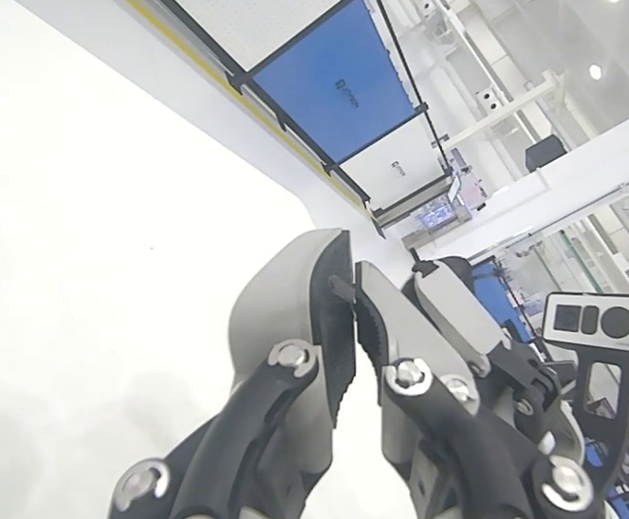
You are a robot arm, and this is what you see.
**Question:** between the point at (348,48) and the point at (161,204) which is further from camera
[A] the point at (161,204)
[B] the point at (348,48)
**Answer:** B

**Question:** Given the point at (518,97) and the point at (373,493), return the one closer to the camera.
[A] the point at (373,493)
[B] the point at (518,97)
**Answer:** A

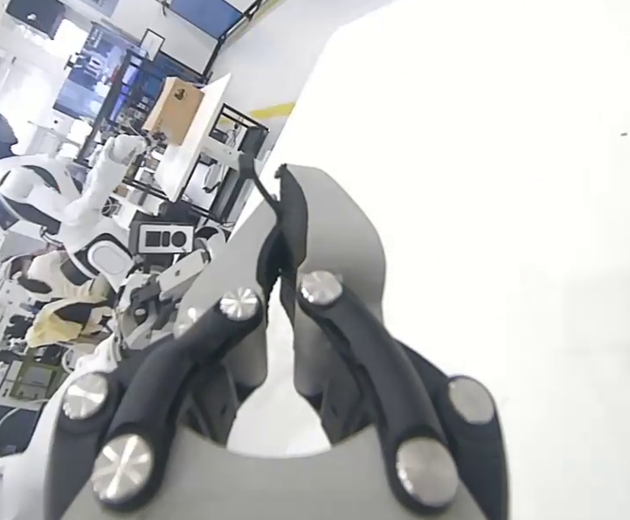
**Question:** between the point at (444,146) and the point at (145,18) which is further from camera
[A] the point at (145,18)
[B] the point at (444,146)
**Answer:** A

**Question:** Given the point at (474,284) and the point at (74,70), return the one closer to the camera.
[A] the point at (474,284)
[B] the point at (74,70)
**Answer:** A

